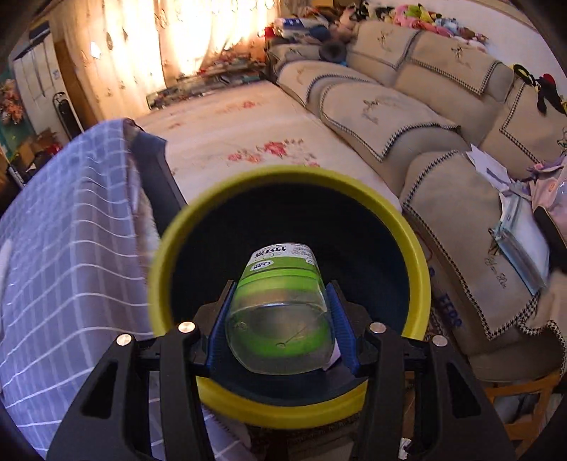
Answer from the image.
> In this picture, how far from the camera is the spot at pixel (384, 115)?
748 mm
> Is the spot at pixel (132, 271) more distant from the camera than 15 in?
No
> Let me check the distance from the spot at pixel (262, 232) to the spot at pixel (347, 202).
102 mm
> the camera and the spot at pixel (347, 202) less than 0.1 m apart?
No
